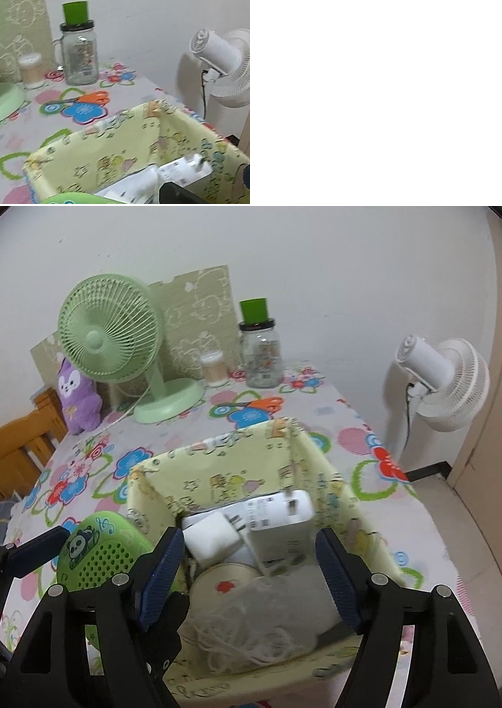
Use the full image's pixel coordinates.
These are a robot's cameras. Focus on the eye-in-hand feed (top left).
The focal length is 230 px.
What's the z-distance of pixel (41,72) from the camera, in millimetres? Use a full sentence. In this image, the depth of pixel (41,72) is roughly 514 mm.
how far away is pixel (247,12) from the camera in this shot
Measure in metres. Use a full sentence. Pixel (247,12) sits 0.893 m from the camera.
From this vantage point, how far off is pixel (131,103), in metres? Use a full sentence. Pixel (131,103) appears at a camera distance of 0.433 m.
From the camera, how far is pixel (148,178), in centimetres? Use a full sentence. The camera is separated from pixel (148,178) by 26.3 cm.
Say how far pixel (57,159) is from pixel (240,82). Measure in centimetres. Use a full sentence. Pixel (240,82) lies at a distance from pixel (57,159) of about 63.4 cm.
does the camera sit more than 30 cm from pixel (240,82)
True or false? True
